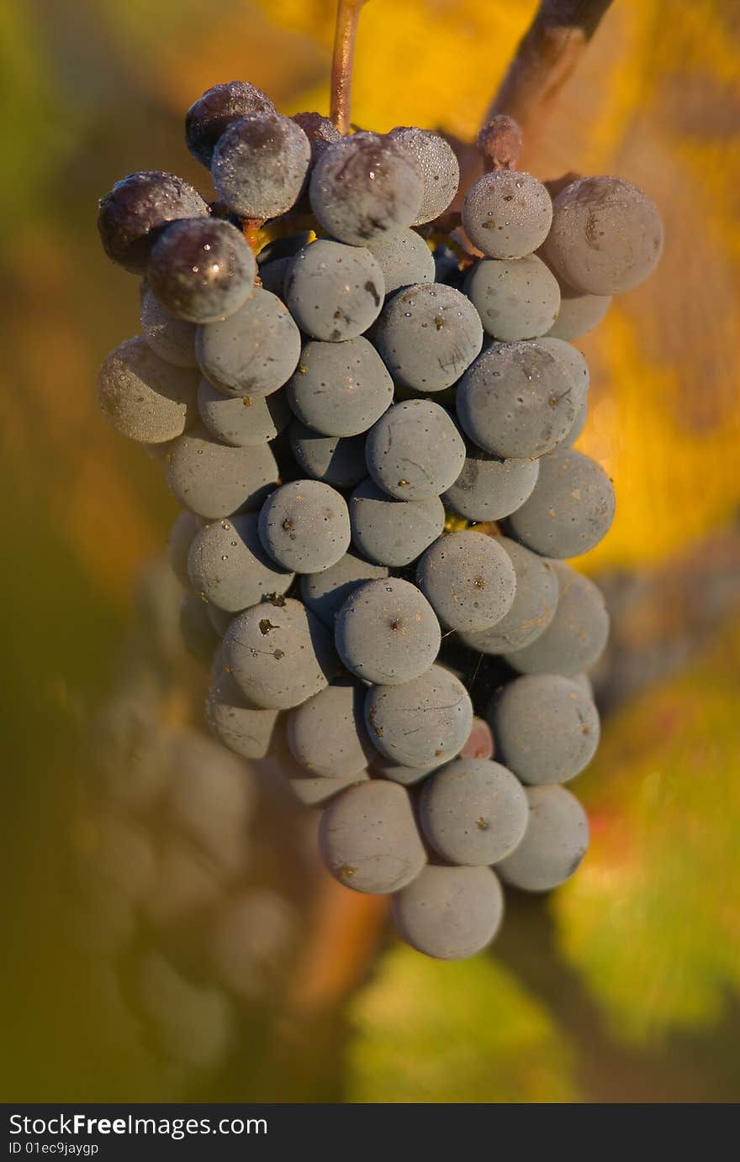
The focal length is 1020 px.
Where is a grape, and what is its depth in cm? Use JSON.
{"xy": [604, 236], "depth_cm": 13.9}
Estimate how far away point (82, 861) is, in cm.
20.4
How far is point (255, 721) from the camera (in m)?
0.156
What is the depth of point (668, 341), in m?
0.171
